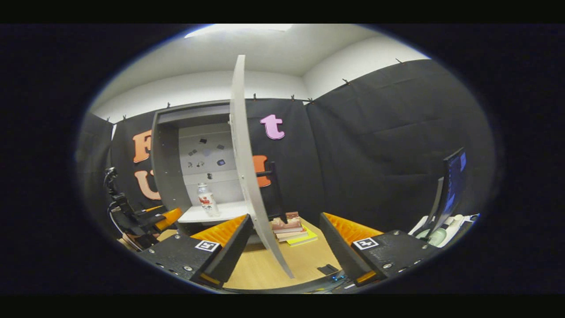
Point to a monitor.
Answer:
(450, 190)

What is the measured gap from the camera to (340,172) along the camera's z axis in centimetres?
112.0

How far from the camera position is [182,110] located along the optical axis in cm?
54.4

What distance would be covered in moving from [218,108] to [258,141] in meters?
0.528

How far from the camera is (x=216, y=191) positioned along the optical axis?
84.1 cm

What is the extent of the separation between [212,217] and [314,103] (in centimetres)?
132.1

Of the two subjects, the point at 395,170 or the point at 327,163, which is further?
the point at 327,163

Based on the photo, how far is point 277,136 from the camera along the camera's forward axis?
1.159 m

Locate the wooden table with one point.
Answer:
(265, 269)

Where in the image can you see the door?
(240, 168)

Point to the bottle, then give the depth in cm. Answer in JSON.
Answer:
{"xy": [206, 199], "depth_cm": 58.4}

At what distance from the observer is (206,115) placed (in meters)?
0.621

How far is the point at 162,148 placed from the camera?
518 millimetres

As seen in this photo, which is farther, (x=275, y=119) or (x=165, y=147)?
(x=275, y=119)

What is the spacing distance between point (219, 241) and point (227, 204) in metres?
0.836

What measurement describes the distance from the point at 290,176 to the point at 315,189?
0.282 m

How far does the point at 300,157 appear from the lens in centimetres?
120.4

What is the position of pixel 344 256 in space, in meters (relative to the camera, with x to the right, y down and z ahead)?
(0.043, 0.074, 0.070)

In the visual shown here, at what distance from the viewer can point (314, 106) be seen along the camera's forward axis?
1209mm

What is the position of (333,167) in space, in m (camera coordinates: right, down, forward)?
(0.435, 0.050, 1.176)

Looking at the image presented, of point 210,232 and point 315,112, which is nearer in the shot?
point 210,232
